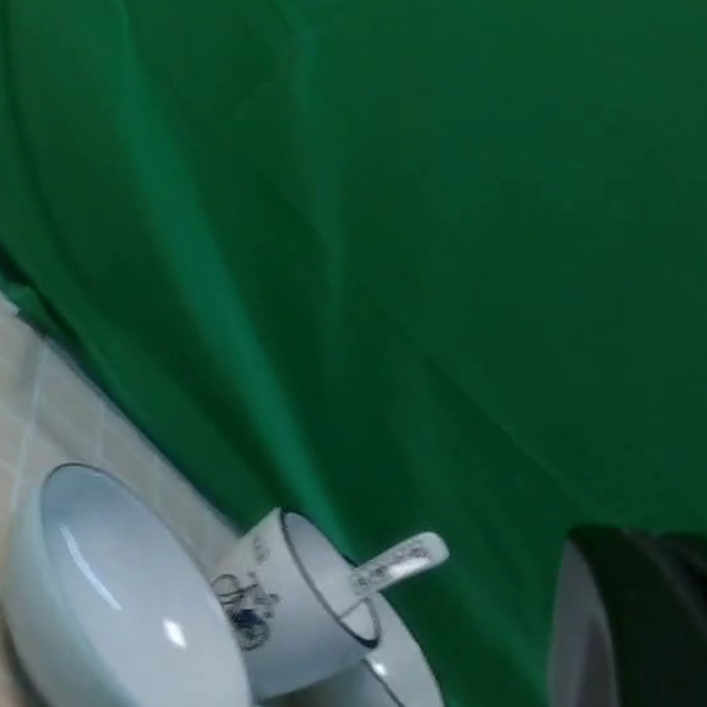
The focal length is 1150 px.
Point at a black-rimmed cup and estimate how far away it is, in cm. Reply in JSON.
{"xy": [284, 569], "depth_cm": 50.3}
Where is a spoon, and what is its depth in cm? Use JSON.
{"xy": [415, 552], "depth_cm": 56.0}
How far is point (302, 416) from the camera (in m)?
0.705
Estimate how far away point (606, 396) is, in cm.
71.8
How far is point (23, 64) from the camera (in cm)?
61.4
